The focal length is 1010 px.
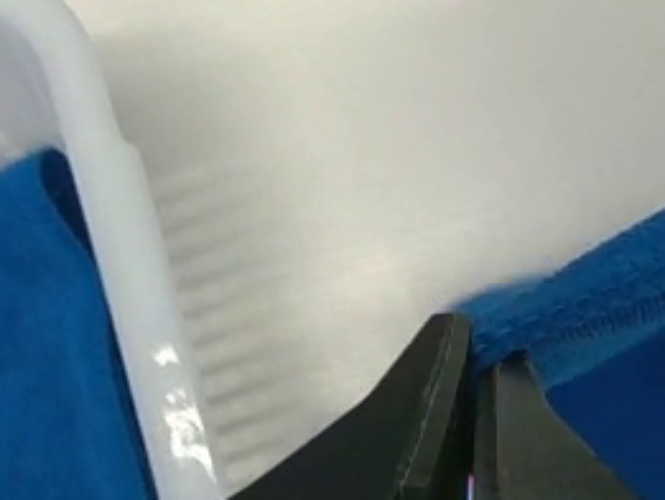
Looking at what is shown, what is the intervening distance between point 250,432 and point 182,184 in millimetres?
94

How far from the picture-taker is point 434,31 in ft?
1.246

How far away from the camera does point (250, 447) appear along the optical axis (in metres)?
0.370

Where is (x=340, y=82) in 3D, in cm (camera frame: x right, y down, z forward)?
(0.4, -6.3, 38.2)

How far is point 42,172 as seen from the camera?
1.178 feet

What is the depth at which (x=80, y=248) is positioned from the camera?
0.358 metres

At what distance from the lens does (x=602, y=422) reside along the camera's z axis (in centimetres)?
35.4

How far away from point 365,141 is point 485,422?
28.2cm

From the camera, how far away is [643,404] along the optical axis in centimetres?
35.3

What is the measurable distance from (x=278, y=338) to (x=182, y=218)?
5.7 cm

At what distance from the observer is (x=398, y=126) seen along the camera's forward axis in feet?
1.237

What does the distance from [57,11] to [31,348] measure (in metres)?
0.124

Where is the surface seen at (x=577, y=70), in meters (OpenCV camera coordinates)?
(0.093, -0.068, 0.371)

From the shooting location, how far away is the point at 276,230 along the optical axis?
14.88 inches

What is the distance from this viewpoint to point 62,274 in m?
0.359

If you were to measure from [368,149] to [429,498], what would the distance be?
0.298 meters

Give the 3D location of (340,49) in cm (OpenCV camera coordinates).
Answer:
(0.4, -7.6, 38.3)

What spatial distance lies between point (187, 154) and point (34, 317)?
79 millimetres
